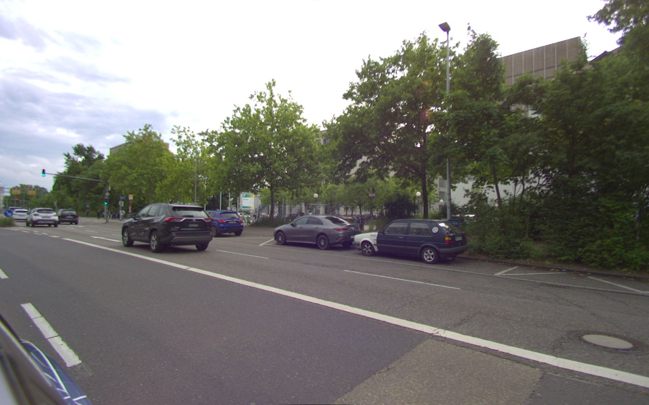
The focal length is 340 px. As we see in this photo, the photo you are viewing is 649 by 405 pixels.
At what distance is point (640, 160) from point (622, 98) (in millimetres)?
2026

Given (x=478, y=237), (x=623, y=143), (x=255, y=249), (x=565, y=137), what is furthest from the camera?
(x=255, y=249)

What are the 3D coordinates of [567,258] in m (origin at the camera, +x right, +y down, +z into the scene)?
(7.22, 1.62, 9.81)

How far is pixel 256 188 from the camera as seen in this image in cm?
3246

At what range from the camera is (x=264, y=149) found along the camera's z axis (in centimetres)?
2561

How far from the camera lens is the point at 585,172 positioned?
9.79 m

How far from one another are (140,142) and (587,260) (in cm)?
5070

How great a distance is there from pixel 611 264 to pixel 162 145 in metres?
51.0

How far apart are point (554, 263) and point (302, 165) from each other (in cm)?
2118

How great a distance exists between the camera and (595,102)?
32.6 ft

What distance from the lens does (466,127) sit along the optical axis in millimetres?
11092

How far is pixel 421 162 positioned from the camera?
20.9 meters

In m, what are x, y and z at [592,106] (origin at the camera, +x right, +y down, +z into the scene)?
(7.45, -2.51, 9.20)

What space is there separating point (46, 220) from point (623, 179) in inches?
1388

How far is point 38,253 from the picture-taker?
1160 cm

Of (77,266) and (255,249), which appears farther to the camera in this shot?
(255,249)

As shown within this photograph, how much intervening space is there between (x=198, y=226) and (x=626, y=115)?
1232cm

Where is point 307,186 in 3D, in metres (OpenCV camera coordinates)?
(-1.05, -1.30, 29.40)

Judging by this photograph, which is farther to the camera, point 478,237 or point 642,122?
point 478,237

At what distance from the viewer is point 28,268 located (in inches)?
335

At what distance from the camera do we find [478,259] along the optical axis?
1158cm

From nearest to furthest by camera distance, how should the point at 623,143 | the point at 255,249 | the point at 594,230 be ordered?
the point at 623,143
the point at 594,230
the point at 255,249

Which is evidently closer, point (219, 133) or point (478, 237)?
point (478, 237)
